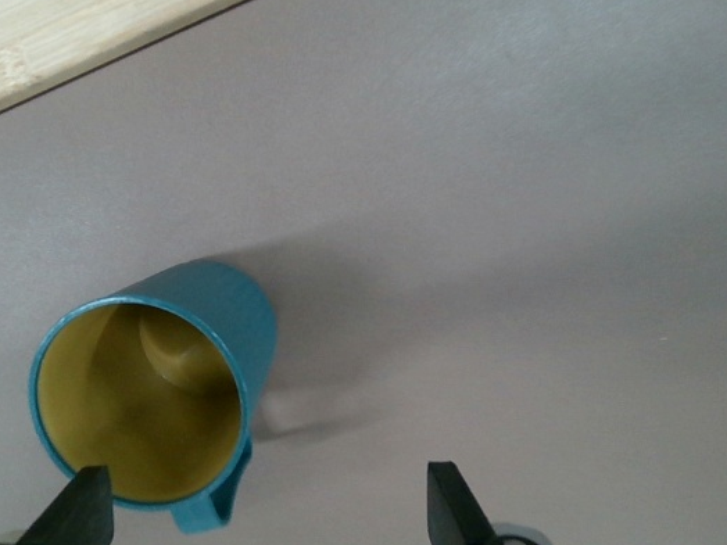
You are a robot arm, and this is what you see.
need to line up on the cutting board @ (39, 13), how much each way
108 millimetres to the left, then 169 millimetres up
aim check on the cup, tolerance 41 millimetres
No
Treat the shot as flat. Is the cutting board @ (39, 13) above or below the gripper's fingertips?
Above
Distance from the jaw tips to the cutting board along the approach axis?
About 96 millimetres
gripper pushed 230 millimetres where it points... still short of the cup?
No
